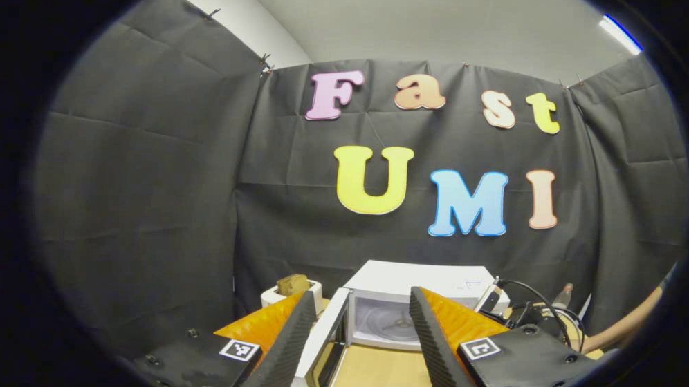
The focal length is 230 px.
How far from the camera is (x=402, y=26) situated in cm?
168.4

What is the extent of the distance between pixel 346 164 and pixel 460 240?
634 millimetres

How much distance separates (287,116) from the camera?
3.596 ft

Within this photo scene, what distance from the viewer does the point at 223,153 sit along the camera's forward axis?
0.96 m

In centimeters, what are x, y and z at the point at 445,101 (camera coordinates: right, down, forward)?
(49.4, -52.9, 93.5)

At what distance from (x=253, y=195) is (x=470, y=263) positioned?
1.07 m

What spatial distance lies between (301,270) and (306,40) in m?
3.03

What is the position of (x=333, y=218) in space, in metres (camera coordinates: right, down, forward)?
(-0.051, 0.125, 0.957)

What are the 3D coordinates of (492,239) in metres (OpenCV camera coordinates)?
(0.642, 0.233, 0.794)

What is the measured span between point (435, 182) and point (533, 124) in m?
0.71

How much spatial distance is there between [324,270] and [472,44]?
8.888 ft

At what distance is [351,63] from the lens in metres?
1.10

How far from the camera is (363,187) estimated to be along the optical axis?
95.7 centimetres

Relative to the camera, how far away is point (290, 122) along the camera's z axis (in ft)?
3.56

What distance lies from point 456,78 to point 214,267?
5.400ft

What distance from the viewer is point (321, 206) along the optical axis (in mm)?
974

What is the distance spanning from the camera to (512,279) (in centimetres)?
72.3

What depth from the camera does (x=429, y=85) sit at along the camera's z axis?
96.4cm

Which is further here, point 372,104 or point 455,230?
point 372,104

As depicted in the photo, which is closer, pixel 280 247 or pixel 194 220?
pixel 194 220
